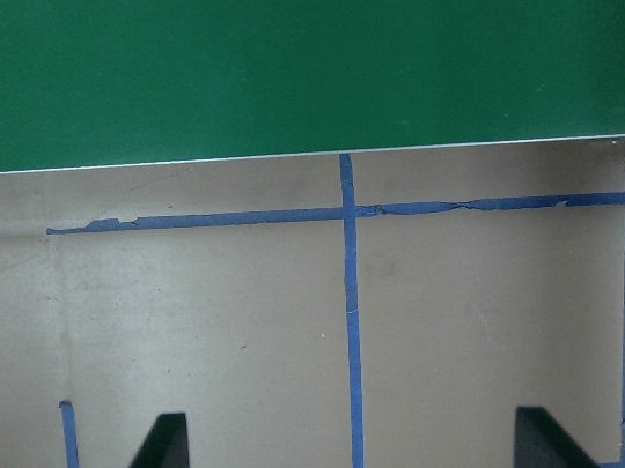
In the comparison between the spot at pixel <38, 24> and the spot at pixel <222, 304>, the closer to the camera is the spot at pixel <38, 24>.
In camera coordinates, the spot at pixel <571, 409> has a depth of 46.7 centimetres.
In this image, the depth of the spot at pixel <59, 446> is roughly 46.0 centimetres.
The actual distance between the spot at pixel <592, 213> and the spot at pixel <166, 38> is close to 36.3 centimetres.
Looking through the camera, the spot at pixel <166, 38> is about 35.7 centimetres away.
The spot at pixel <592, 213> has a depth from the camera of 44.7 centimetres.
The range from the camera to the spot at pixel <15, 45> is 35.6 centimetres.
